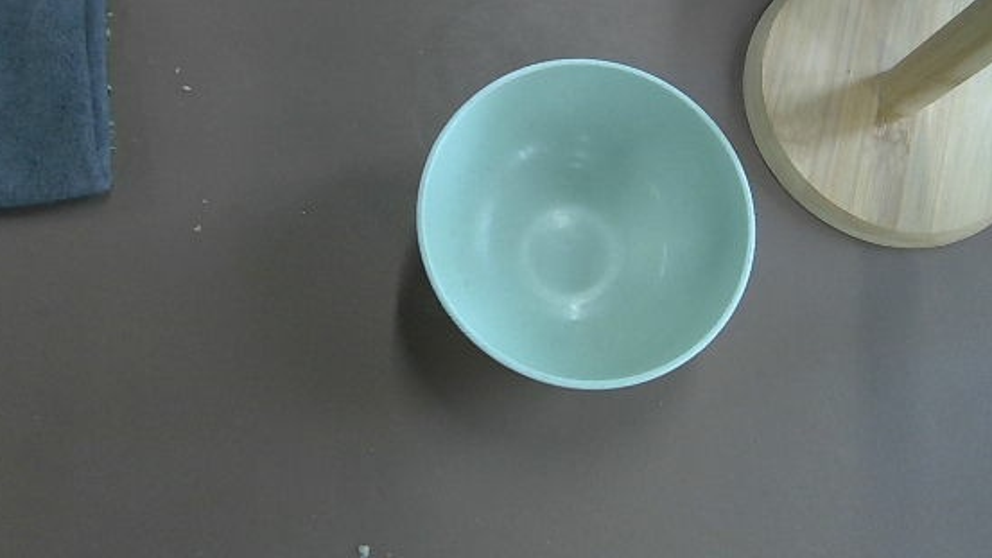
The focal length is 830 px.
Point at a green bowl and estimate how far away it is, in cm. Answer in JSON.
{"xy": [587, 219], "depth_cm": 37.1}
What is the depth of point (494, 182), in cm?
36.0
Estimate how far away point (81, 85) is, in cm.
36.2
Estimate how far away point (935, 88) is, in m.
0.367
